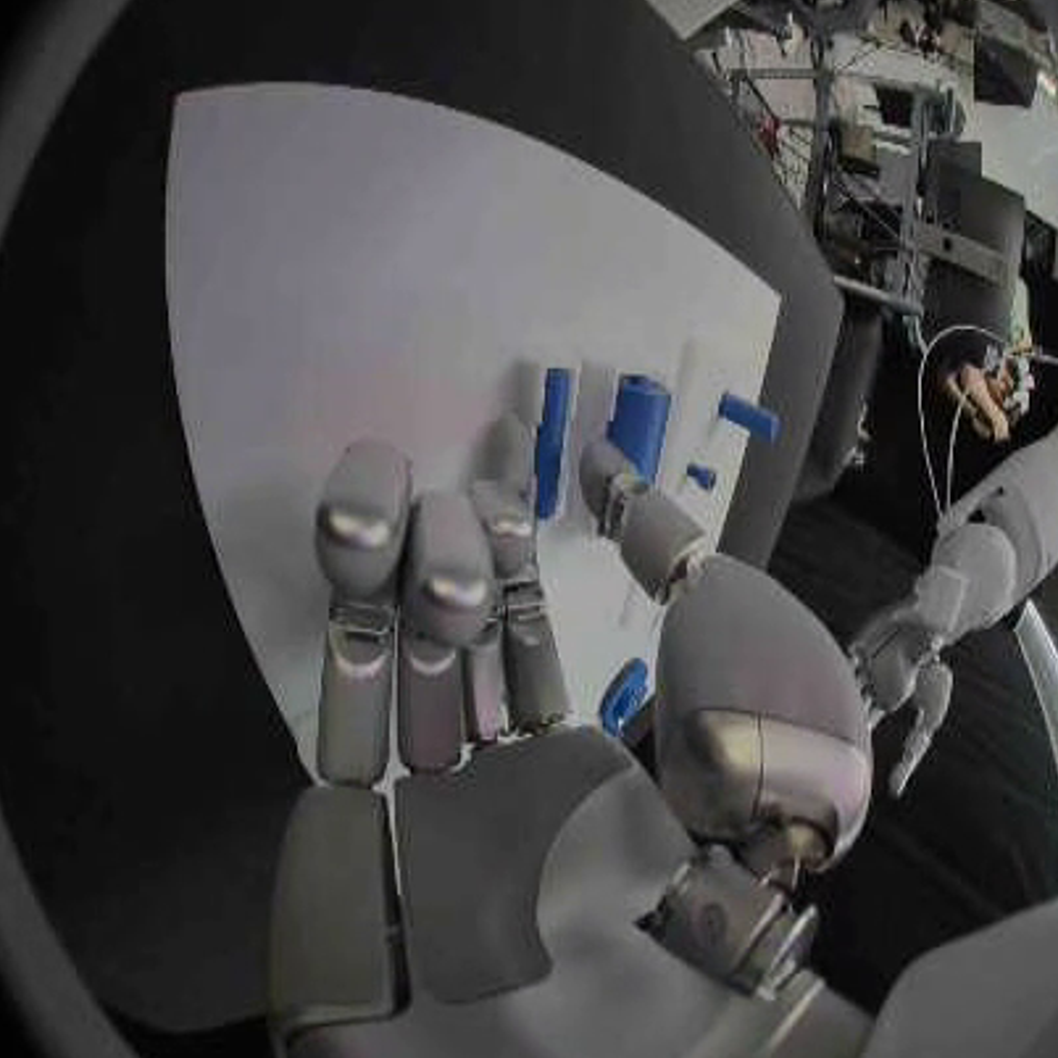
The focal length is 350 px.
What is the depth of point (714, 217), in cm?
17.2
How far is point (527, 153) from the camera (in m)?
0.094
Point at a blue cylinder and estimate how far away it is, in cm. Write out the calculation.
Location: (640, 414)
Endpoints: (612, 421), (664, 433)
Size in pixels = √((664 − 612)² + (433 − 421)²) = 53 px
True size ≈ 2.3 cm
Distance from the camera = focal length × true size / size in pixels = 350 × 2.3 / 53 = 15.2 cm
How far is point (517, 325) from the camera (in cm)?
11.9
